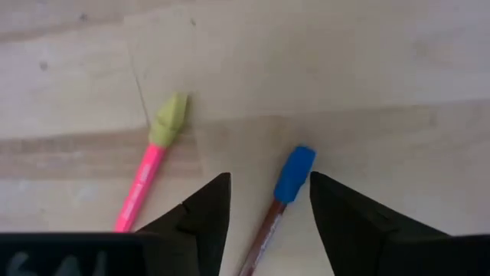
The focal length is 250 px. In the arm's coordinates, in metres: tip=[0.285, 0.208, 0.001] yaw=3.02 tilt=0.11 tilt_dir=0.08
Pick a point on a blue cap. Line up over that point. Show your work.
Blue cap: pixel (298, 165)
Going straight down, the gripper lands at: (270, 172)
Offset right in the picture: about 0.012 m
Offset up in the picture: about 0.006 m
Picture right, in the arm's axes = (cos(yaw), sin(yaw)) = (cos(3.02), sin(3.02)) = (-0.993, 0.121)
Picture up, in the arm's axes = (-sin(yaw), cos(yaw)) = (-0.121, -0.993)
Move = offset right * picture right + offset up * picture up = 0.012 * (-0.993, 0.121) + 0.006 * (-0.121, -0.993) = (-0.013, -0.005) m
Goal = tip + move = (0.285, 0.208) + (-0.013, -0.005) = (0.272, 0.203) m
Length of the move = sqrt((-0.013)^2 + (-0.005)^2) = 0.014 m
Already lined up (within 0.02 m)? 0.014 < 0.02, so yes
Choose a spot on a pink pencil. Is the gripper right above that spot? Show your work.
Pink pencil: pixel (167, 123)
Going straight down, the gripper lands at: (270, 172)
Offset right in the picture: about -0.048 m
Offset up in the picture: about 0.022 m
Picture right, in the arm's axes = (cos(yaw), sin(yaw)) = (cos(3.02), sin(3.02)) = (-0.993, 0.121)
Picture up, in the arm's axes = (-sin(yaw), cos(yaw)) = (-0.121, -0.993)
Move = offset right * picture right + offset up * picture up = -0.048 * (-0.993, 0.121) + 0.022 * (-0.121, -0.993) = (0.045, -0.028) m
Goal = tip + move = (0.285, 0.208) + (0.045, -0.028) = (0.330, 0.180) m
Length of the move = sqrt(0.045^2 + (-0.028)^2) = 0.053 m
Lined up (within 0.02 m)? 0.053 >= 0.02, so no
